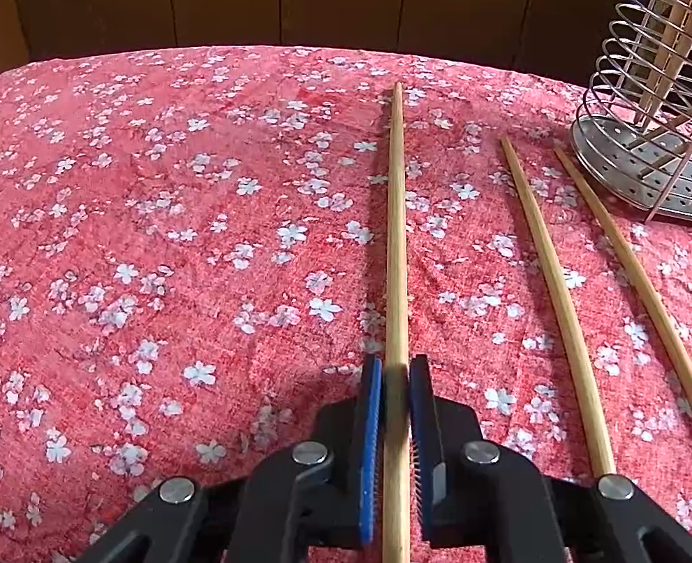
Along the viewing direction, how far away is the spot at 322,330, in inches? ~5.5 inches
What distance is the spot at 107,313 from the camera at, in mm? ~141 millimeters
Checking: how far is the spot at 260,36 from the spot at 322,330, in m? ~1.367 meters
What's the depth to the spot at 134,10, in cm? ~112.6 centimeters
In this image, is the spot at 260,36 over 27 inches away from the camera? yes
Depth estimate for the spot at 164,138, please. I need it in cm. ~20.4 centimeters
